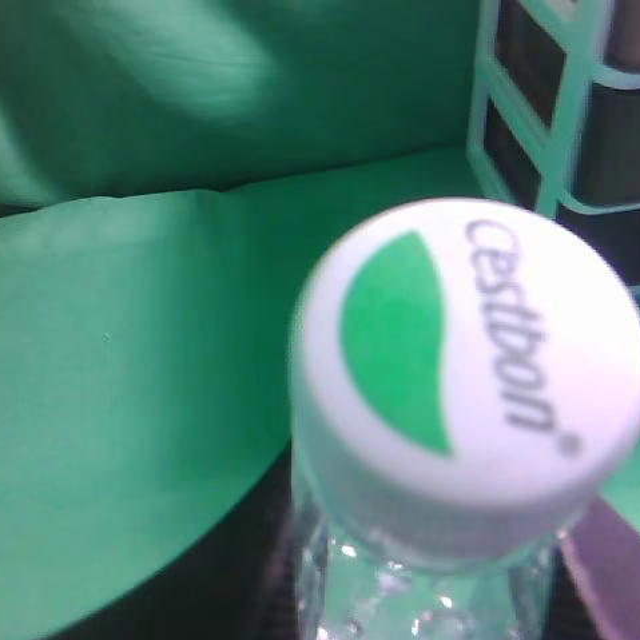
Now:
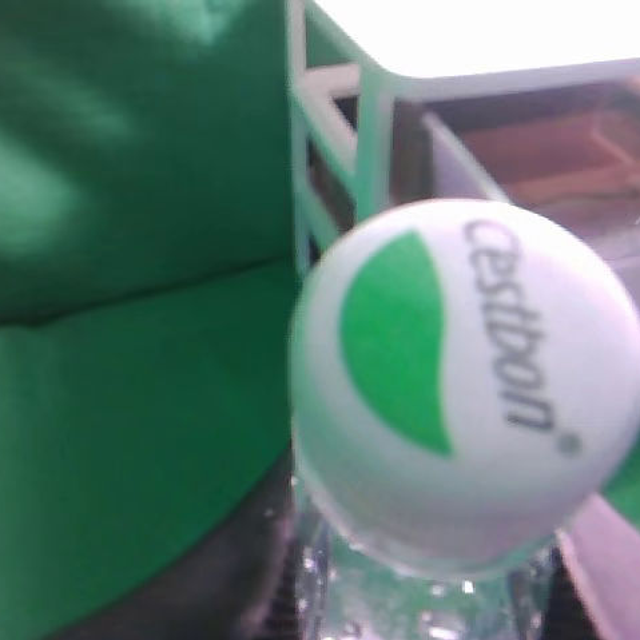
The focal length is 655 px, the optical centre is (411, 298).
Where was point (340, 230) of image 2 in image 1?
[529, 103]
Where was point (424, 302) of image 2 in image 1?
moved
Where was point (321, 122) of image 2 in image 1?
out of view
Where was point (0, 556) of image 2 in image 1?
[197, 386]
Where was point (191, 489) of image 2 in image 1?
hidden
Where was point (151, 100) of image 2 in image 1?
out of view
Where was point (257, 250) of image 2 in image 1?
[428, 135]
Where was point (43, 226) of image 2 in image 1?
[237, 90]
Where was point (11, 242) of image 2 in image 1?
[207, 104]
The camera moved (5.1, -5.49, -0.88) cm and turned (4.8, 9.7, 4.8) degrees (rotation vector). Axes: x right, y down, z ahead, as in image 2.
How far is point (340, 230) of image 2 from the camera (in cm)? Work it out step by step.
Match in image 1: (529, 103)
Lens distortion: small
Without the rotation = (529, 103) rotated by (-4.8, -9.7, -4.8) degrees = (402, 159)
Disparity in y = 159 - 230 = -71 px
Pixels from centre = 159 - 298 = -139 px
Depth = (focal length * move down - pixels from centre * move ahead) / disparity = (655 * (-5.49) - (-139) * (-0.88)) / (-71) = (-3595.95 - 122.32) / (-71) = -3718.27 / (-71) = 52.4 cm
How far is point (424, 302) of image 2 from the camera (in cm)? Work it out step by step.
Match in image 1: it moved, so can't triangulate
Depth by eye: about 6.3 cm
